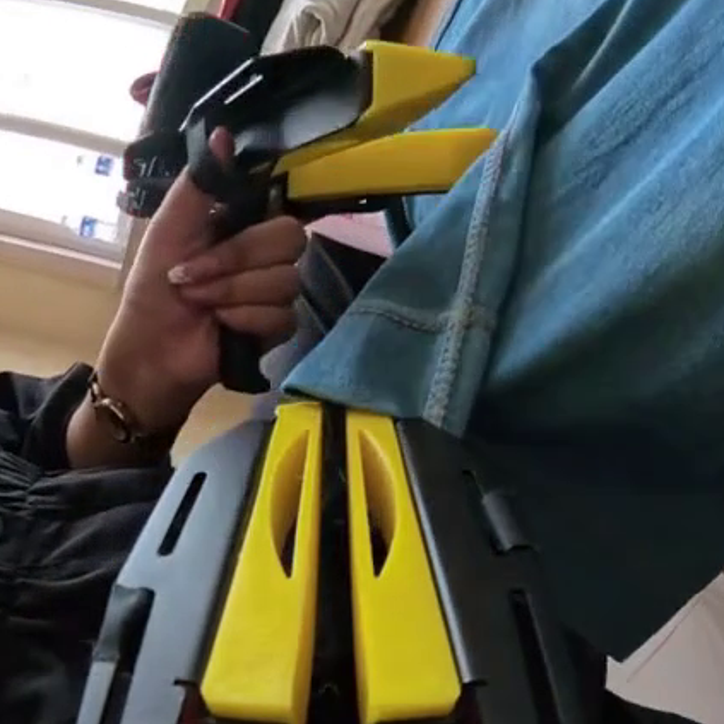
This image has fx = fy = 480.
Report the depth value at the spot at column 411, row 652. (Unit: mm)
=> 61
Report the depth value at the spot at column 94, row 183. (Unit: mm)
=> 1537
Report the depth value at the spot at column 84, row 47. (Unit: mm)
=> 1392
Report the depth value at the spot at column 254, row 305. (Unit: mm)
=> 214
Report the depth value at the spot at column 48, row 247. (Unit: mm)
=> 1486
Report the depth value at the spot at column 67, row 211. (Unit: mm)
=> 1536
